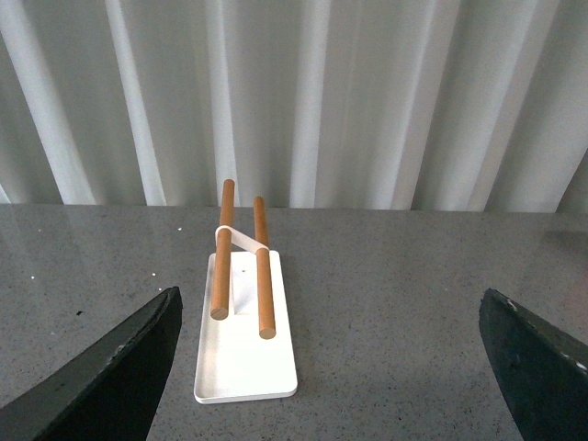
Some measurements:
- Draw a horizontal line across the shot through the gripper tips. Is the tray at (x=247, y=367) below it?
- yes
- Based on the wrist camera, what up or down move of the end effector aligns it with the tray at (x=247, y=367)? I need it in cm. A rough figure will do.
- down 27 cm
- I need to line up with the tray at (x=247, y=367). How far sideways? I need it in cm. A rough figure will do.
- left 6 cm
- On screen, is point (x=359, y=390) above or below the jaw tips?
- below
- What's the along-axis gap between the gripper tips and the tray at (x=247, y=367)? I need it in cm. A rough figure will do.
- 20 cm
